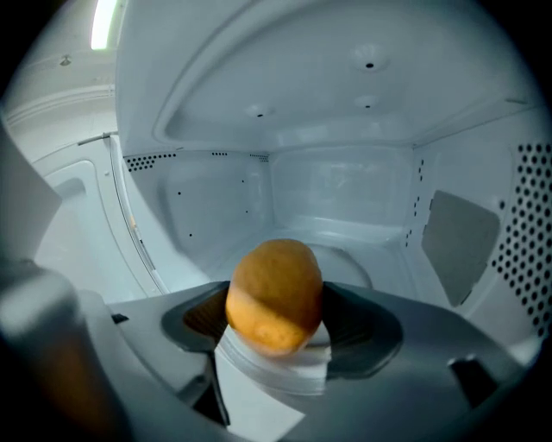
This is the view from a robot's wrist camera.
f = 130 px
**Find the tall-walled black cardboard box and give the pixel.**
not in this picture

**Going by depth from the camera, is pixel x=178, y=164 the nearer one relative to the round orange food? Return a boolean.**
false

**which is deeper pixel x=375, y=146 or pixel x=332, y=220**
pixel x=332, y=220

